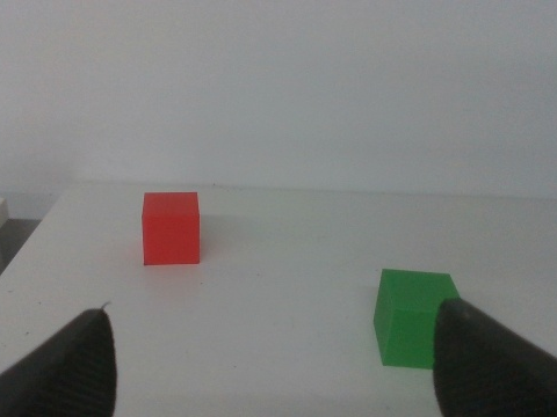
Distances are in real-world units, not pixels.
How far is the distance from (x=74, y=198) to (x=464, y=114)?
46.9cm

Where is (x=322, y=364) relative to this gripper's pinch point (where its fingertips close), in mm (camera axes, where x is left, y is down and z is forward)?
(-33, 83, 268)

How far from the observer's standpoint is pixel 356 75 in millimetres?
607

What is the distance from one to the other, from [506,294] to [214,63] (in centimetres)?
38.4

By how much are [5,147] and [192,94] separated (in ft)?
0.77

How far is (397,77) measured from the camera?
2.003 feet

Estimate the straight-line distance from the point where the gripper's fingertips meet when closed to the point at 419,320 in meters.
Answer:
0.28

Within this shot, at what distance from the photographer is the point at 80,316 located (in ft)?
0.36

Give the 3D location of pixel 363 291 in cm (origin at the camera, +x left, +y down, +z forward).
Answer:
(-7.6, 7.4, 47.5)

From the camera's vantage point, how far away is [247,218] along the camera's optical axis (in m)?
0.58

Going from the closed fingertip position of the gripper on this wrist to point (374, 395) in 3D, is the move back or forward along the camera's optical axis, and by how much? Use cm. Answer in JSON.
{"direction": "forward", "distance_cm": 24.4}

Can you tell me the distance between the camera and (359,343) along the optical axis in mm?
411

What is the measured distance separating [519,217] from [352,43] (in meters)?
0.28

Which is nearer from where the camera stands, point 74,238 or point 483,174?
point 74,238

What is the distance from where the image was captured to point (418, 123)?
63.8 centimetres

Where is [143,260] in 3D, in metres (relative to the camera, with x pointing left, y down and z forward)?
(0.129, 0.049, 0.495)

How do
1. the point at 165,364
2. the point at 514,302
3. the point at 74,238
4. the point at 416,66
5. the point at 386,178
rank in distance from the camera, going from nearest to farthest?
the point at 165,364 < the point at 514,302 < the point at 74,238 < the point at 416,66 < the point at 386,178

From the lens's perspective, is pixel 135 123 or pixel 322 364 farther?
pixel 135 123

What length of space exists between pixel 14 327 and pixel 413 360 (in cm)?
30.2

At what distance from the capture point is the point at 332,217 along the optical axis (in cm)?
60.2

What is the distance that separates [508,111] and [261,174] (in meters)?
0.30

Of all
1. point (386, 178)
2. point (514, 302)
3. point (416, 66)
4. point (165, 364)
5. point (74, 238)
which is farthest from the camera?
point (386, 178)

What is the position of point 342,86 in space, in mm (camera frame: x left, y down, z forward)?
(-74, -141, 611)

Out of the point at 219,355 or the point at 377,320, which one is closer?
the point at 219,355

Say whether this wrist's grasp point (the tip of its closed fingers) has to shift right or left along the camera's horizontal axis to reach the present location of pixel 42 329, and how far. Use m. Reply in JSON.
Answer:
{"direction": "left", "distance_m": 0.180}

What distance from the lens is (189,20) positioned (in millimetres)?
567

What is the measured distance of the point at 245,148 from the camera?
63.9cm
